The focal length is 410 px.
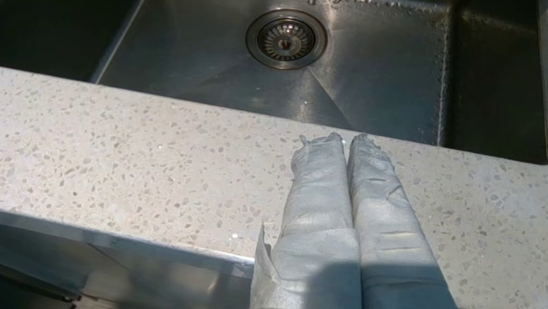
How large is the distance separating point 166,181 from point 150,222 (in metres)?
0.03

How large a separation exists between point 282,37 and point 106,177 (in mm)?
420

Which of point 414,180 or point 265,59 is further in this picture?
point 265,59

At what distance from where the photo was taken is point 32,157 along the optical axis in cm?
27.1

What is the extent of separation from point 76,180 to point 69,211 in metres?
0.02

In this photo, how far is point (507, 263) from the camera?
0.21m

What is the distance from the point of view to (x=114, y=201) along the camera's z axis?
0.25m

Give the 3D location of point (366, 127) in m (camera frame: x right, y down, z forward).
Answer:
(0.122, -0.035, 0.530)

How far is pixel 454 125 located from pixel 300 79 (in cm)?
21.5

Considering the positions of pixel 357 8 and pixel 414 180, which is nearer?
pixel 414 180

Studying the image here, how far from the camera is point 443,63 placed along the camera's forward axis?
0.58 metres

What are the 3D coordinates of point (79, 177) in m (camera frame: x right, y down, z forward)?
(-0.119, 0.015, 0.262)

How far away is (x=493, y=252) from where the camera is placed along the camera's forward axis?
0.22 m

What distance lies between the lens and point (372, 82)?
568 mm

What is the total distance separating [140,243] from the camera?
24.3 centimetres

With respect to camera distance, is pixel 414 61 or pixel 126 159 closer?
pixel 126 159

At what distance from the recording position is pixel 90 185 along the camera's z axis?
0.26 metres

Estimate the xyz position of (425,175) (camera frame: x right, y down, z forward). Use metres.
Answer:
(0.094, 0.013, 0.246)

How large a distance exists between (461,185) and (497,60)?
0.754 ft

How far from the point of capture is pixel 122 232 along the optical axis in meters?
0.24
